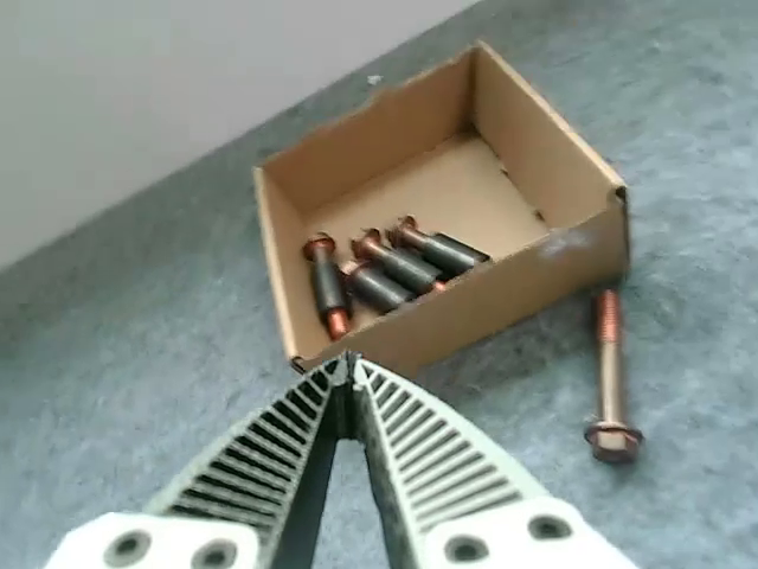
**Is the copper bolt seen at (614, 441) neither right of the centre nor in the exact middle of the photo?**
no

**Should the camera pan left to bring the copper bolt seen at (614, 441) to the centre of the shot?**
no

